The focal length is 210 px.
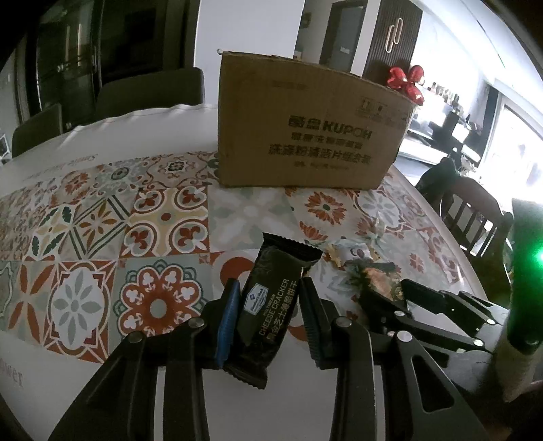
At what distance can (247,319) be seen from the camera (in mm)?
100

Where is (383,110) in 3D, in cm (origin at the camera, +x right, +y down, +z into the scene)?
(12.7, -13.4, 17.9)

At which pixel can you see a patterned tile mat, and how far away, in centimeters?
[102, 237], 16.7 centimeters

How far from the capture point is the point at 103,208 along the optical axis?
0.19 metres

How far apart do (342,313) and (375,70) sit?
2642 millimetres

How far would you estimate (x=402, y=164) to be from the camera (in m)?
2.29

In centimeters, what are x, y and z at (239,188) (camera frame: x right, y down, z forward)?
(-3.5, -4.9, 24.2)

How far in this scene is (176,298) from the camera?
0.15 m

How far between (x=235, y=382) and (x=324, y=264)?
0.419 feet

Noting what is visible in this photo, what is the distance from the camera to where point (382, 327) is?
0.395 ft

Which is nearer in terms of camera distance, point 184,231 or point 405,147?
point 184,231

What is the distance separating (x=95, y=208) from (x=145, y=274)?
0.434 ft

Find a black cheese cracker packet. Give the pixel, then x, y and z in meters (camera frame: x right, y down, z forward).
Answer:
(272, 299), at (0.002, 0.036, 0.107)

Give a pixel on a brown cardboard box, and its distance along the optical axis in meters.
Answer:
(305,126), 0.190 meters

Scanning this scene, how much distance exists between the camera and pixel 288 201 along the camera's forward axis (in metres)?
0.24

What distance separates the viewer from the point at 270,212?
8.80 inches

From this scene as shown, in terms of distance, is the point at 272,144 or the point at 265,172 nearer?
the point at 272,144

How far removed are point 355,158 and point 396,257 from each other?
12.9 cm

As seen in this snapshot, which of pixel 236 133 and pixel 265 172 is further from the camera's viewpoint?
pixel 265 172

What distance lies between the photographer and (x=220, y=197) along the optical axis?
0.23 m
